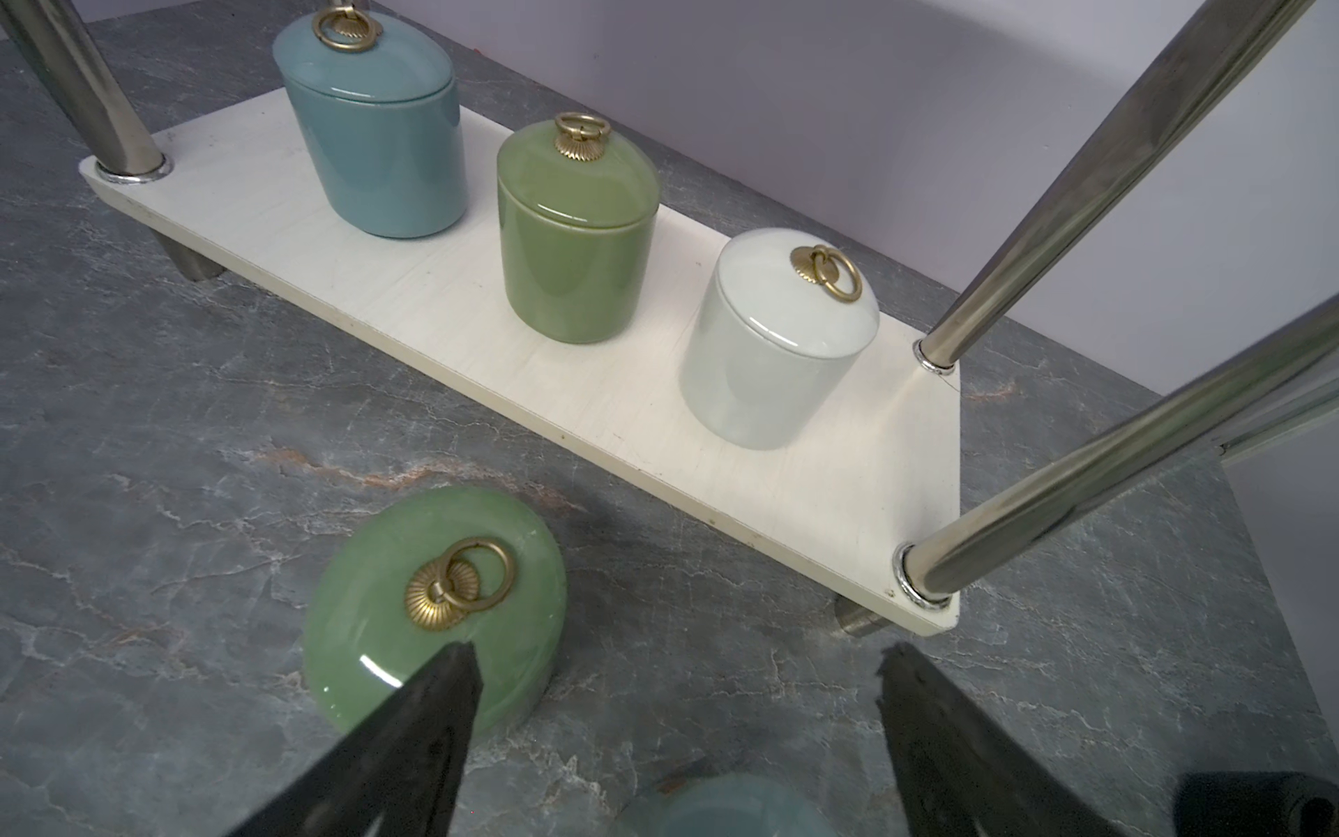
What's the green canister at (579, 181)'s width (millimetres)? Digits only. 70
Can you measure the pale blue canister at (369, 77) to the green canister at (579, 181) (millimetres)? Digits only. 108
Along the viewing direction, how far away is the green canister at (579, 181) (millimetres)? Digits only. 202
